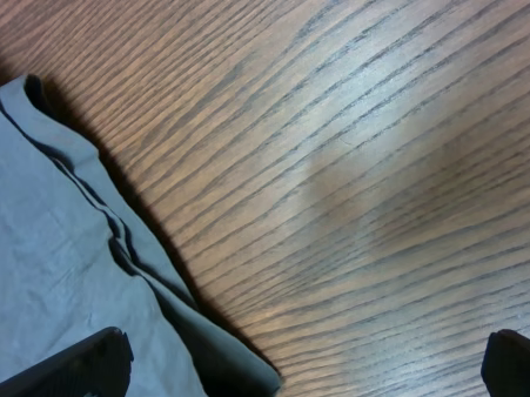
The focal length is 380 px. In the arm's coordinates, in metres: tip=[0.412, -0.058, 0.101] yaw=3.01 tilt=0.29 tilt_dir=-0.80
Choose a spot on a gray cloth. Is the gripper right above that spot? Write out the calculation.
Gray cloth: at (53, 266)
Going straight down, the gripper lands at: (355, 227)
Error right in the picture ≈ -0.202 m
Error up in the picture ≈ -0.044 m
Picture right, in the arm's axes = (cos(yaw), sin(yaw)) = (cos(3.01), sin(3.01)) = (-0.991, 0.131)
Picture up, in the arm's axes = (-sin(yaw), cos(yaw)) = (-0.131, -0.991)
Move = error right × picture right + error up × picture up = -0.202 × (-0.991, 0.131) + (-0.044) × (-0.131, -0.991) = (0.206, 0.017) m
Target = tip + move = (0.412, -0.058) + (0.206, 0.017) = (0.618, -0.041) m
Distance to move = √(0.206² + 0.017²) = 0.207 m
Lined up (within 0.02 m)? 0.207 ≥ 0.02, so no
